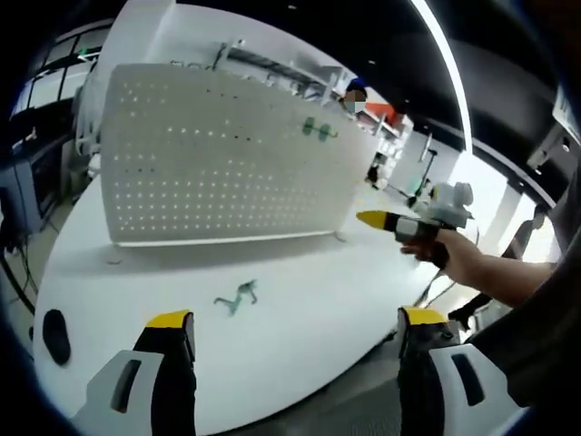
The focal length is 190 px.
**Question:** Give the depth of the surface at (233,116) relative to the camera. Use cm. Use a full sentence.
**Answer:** From where the picture was taken, the surface at (233,116) is about 30.2 cm away.

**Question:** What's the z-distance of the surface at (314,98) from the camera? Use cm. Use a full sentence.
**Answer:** The camera depth at the surface at (314,98) is 266.8 cm.

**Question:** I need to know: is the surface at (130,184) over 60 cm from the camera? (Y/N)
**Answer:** N

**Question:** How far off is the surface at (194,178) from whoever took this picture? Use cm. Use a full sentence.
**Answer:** Seen from the camera, the surface at (194,178) lies at a depth of 33.0 cm.

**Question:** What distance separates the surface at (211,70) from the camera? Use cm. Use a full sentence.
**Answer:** The z-distance from the camera to the surface at (211,70) is 22.6 cm.

